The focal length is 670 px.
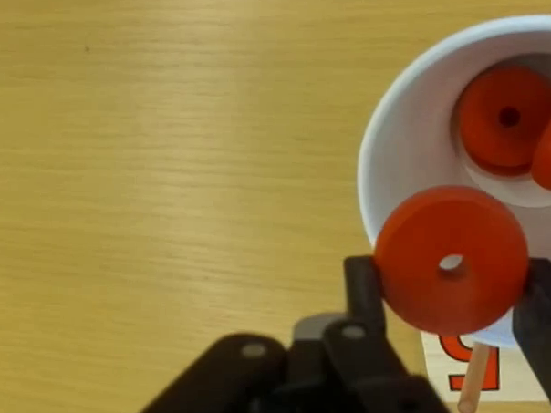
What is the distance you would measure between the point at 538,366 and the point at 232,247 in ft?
0.653

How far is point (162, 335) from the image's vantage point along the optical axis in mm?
358

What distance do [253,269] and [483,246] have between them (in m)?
0.183

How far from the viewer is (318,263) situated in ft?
1.028

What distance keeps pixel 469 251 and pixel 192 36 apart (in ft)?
0.638

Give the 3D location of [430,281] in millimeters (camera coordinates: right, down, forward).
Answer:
(38, 18, 161)

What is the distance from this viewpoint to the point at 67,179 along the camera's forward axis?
0.357m

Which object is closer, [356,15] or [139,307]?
[356,15]

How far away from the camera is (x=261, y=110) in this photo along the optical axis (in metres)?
0.305

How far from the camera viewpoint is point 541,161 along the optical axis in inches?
9.00

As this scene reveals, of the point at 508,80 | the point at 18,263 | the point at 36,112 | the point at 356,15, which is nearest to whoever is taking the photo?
the point at 508,80

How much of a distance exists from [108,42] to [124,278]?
4.75 inches

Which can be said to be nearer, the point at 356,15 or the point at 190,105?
the point at 356,15

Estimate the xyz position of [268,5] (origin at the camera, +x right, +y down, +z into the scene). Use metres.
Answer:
(-0.003, -0.087, 0.291)

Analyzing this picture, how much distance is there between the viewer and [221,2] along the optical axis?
299 millimetres

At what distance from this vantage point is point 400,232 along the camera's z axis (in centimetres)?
15.9

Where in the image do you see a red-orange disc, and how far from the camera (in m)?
(445, 230), 0.157 m

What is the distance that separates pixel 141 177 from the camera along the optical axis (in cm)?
33.9
